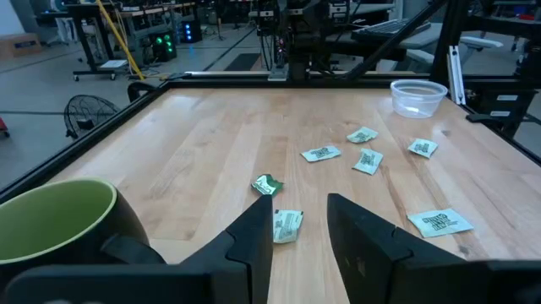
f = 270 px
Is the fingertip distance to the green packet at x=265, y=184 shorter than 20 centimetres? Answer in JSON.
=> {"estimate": false}
